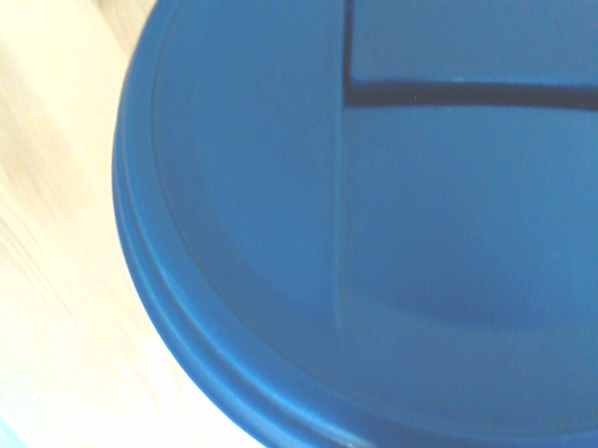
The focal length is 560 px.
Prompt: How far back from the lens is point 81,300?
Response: roughly 0.400 metres

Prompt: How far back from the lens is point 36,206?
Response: roughly 0.374 metres

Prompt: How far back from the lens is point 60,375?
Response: roughly 0.414 metres

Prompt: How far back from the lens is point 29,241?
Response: roughly 0.380 metres

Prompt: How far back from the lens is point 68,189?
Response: roughly 0.375 metres

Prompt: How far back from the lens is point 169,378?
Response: roughly 0.433 metres

